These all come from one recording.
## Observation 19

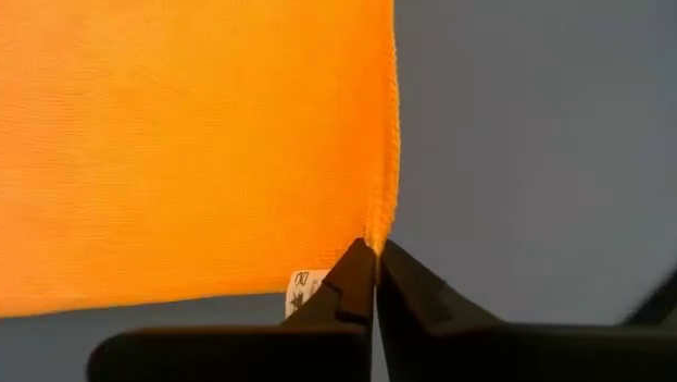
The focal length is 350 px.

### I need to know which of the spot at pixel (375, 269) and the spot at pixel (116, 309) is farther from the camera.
spot at pixel (116, 309)

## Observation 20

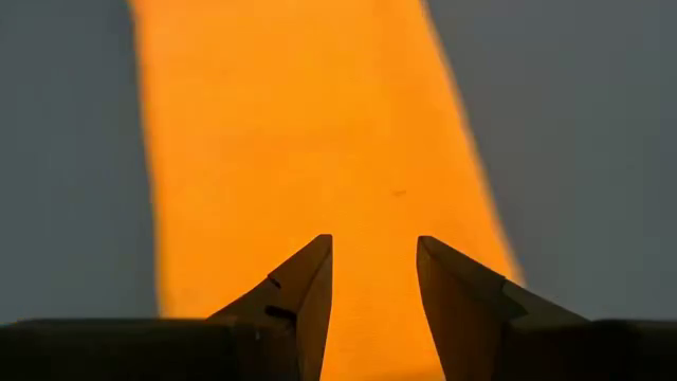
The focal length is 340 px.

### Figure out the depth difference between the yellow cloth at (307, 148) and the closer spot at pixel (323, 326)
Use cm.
8.8

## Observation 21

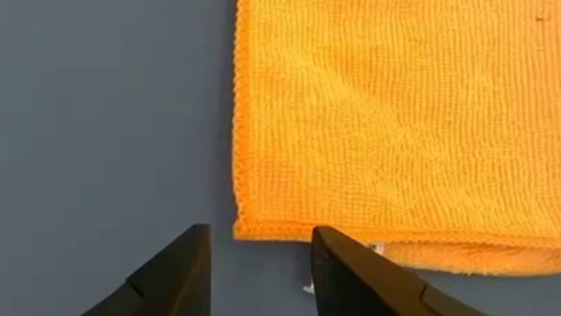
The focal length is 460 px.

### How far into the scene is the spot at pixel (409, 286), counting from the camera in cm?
7.6

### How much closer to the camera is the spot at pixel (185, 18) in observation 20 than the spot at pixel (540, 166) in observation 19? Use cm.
5.7

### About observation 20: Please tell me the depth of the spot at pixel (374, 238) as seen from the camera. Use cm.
16.4

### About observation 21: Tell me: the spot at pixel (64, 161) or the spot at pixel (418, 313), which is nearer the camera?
spot at pixel (418, 313)

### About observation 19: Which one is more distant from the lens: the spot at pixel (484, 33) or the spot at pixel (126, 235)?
spot at pixel (484, 33)

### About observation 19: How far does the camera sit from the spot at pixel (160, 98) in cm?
14.8

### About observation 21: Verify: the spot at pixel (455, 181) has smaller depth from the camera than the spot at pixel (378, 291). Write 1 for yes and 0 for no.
0

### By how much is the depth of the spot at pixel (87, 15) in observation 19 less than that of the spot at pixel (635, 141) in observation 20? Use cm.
4.7

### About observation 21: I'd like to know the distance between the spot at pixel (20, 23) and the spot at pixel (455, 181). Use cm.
16.1

